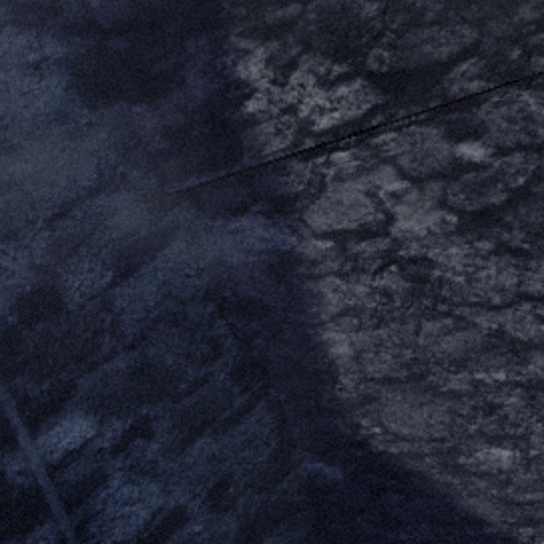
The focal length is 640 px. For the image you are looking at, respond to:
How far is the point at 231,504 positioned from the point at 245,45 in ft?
5.16

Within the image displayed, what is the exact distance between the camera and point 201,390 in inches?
90.4

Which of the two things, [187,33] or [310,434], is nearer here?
[187,33]

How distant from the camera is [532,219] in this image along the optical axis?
186 centimetres

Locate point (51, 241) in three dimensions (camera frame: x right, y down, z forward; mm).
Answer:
(-688, -104, 1966)

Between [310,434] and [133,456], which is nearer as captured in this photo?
[133,456]

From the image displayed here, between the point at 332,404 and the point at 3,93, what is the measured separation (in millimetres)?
1531

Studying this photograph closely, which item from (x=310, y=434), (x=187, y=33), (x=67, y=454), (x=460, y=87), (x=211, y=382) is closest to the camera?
(x=460, y=87)

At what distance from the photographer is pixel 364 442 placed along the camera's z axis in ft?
7.94

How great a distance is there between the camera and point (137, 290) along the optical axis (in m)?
2.14

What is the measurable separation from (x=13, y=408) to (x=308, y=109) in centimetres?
125

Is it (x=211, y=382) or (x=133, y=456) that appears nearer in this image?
(x=133, y=456)

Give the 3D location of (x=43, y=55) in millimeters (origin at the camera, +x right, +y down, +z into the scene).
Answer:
(-721, -685, 1902)

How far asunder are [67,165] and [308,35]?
2.79 ft

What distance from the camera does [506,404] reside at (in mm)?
2145

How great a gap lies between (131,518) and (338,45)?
63.6 inches

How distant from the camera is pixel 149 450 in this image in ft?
7.22

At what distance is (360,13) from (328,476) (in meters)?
1.68

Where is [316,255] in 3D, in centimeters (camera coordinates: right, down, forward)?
(14, -7, 217)

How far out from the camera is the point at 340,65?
1808 mm

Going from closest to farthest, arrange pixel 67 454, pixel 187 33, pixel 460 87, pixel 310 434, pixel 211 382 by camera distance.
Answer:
pixel 460 87
pixel 187 33
pixel 67 454
pixel 211 382
pixel 310 434

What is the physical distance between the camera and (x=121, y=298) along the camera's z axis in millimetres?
2108

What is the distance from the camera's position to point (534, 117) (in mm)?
1738
